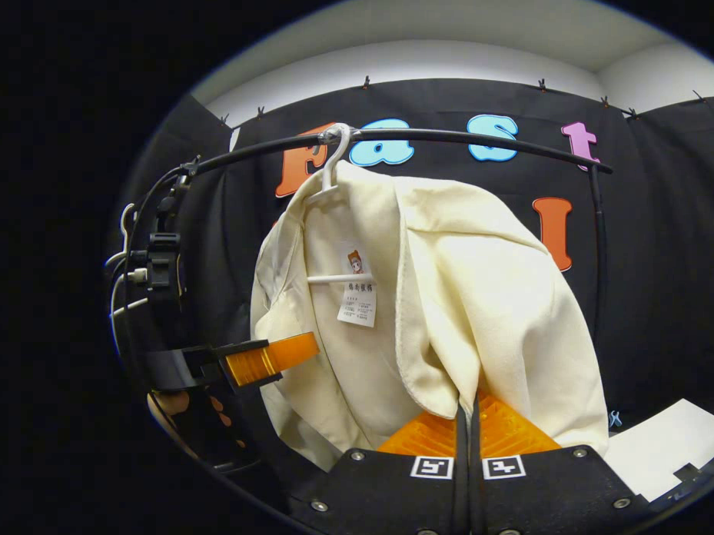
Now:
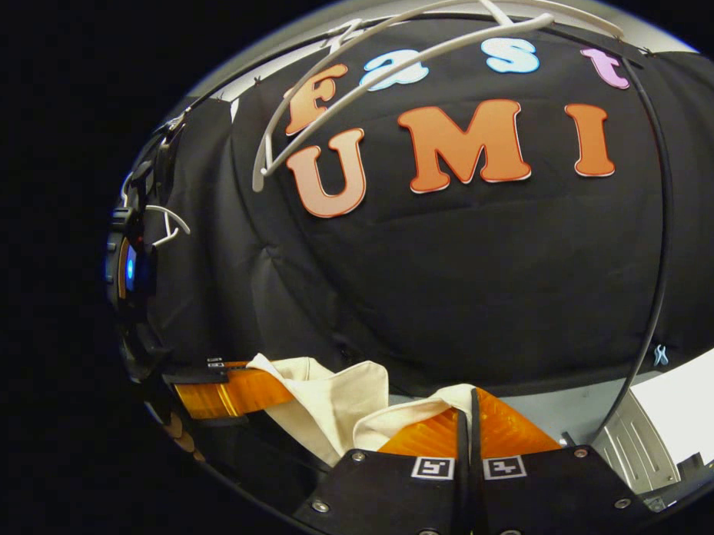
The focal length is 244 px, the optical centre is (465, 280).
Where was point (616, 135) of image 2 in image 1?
[575, 230]
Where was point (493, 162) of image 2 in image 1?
hidden
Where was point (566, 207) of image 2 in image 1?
hidden
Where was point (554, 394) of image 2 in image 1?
hidden
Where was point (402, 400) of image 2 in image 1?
hidden
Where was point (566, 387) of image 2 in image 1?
hidden
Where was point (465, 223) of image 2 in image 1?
hidden
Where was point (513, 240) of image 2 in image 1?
hidden
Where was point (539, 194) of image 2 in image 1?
hidden
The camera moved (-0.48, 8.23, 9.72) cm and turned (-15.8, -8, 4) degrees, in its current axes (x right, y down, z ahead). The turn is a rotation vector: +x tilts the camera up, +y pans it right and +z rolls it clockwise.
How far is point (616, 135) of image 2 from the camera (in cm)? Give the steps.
Same point in image 1: (575, 230)
Lens distortion: too large to triangulate
Estimated depth ≈ 55.5 cm
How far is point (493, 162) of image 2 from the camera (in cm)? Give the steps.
Same point in image 1: hidden, so can't triangulate
Estimated depth ≈ 62.8 cm
